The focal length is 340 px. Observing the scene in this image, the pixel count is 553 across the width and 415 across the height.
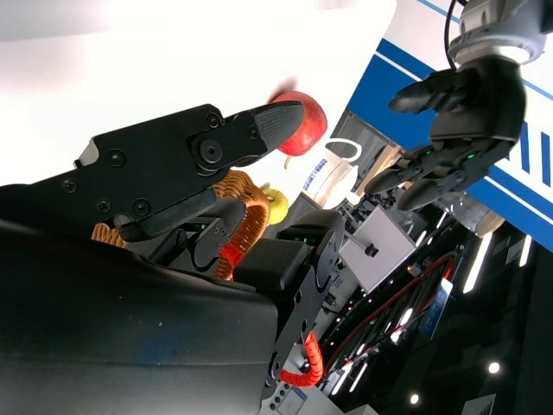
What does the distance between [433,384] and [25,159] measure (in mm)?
4255

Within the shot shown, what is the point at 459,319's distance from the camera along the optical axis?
12.935ft

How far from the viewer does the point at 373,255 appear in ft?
5.406

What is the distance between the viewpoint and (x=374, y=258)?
1.649 meters

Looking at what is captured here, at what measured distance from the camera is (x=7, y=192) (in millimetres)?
60

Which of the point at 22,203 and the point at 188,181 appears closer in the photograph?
the point at 22,203

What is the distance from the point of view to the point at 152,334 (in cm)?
6.2

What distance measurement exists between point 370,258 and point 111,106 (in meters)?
1.567

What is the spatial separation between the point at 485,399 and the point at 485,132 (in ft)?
11.737

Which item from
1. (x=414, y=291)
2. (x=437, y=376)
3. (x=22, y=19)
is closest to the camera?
(x=22, y=19)

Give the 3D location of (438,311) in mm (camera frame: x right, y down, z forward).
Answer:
(2002, 1275, 4247)

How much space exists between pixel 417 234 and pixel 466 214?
4.389m

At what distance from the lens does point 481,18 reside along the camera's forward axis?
29.8cm

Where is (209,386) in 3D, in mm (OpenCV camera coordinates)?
(-15, 39, 75)

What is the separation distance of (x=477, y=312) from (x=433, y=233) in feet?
6.088

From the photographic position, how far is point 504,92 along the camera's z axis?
0.940ft

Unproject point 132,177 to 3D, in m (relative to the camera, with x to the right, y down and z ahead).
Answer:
(-0.032, -0.007, 0.075)

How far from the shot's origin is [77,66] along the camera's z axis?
0.194 meters

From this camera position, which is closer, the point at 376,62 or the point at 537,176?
the point at 537,176

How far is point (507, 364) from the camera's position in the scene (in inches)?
119.02

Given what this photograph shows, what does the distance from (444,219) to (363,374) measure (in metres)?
2.679

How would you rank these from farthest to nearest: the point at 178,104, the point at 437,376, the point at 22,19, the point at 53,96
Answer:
the point at 437,376
the point at 178,104
the point at 53,96
the point at 22,19

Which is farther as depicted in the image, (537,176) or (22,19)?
(537,176)
